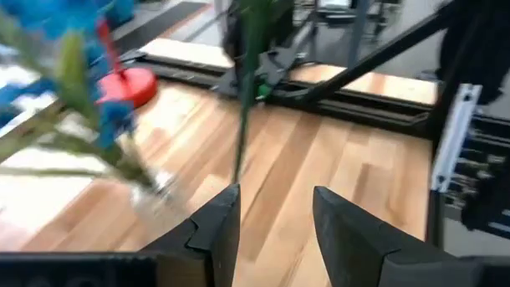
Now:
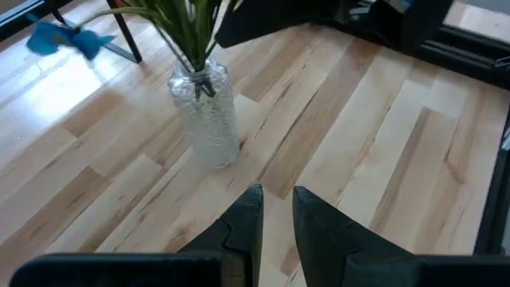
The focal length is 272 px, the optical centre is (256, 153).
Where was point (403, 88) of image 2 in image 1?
[345, 149]
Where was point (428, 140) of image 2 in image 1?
[370, 191]
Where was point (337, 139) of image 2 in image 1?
[295, 202]
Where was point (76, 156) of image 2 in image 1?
[67, 251]
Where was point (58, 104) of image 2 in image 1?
[50, 204]
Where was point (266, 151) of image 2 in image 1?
hidden
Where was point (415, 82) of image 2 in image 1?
[354, 143]
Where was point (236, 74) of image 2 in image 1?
[202, 160]
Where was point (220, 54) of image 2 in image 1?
[191, 142]
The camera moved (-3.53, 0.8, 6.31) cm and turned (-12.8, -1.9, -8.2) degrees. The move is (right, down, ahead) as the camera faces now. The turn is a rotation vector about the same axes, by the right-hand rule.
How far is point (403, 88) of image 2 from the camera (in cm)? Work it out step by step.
Same point in image 1: (345, 149)
Lens distortion: small
Without the rotation = (345, 149) rotated by (12.8, 1.9, 8.2) degrees = (361, 101)
Shift in x = 361 − 403 = -42 px
Pixels from centre = 361 − 256 = 105 px
Depth = (focal length × move right − pixels from centre × move ahead) ÷ shift = (272 × (-3.53) − 105 × 6.31) ÷ (-42) = (-960.16 − 662.55) ÷ (-42) = -1622.71 ÷ (-42) = 38.6 cm
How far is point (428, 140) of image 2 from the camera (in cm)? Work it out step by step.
Same point in image 1: (370, 191)
Lens distortion: small
Without the rotation = (370, 191) rotated by (12.8, 1.9, 8.2) degrees = (377, 147)
Shift in x = 377 − 428 = -51 px
Pixels from centre = 377 − 256 = 121 px
Depth = (focal length × move right − pixels from centre × move ahead) ÷ shift = (272 × (-3.53) − 121 × 6.31) ÷ (-51) = (-960.16 − 763.51) ÷ (-51) = -1723.67 ÷ (-51) = 33.8 cm
